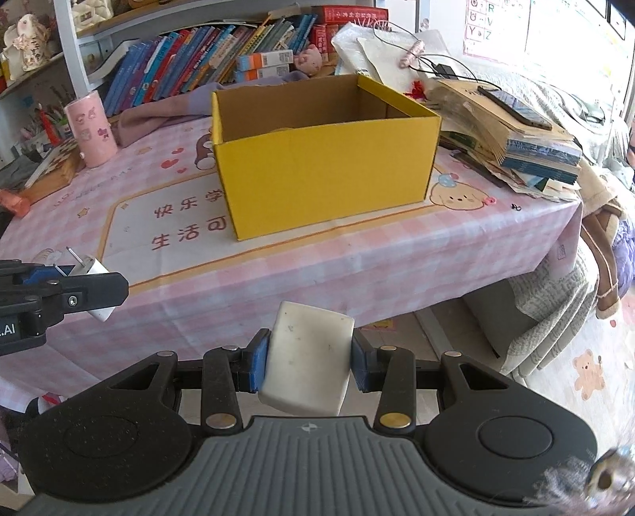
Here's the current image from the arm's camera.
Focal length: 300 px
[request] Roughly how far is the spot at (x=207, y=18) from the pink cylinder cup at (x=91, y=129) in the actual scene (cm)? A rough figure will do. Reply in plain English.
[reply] 49 centimetres
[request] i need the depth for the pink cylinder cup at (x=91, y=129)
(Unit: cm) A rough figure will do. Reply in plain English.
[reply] Depth: 44 centimetres.
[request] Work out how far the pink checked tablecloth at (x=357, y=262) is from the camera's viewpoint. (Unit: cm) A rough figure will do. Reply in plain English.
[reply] Somewhere near 30 centimetres.
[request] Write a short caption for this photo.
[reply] A robot gripper holds a white block in front of a cluttered desk with a yellow box on it.
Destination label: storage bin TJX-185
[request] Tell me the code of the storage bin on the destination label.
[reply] The storage bin code is TJX-185.
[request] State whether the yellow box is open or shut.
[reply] Open at the top
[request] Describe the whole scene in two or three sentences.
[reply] A black gripper holds a white rounded block in front of a desk covered with a pink checked cloth. A yellow box sits on the desk, with a row of books behind it and a stack of books and papers to the right. Another gripper at the left edge holds a white plug-like object.
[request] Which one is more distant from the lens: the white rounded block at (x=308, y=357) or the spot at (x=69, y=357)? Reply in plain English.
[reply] That's the spot at (x=69, y=357).
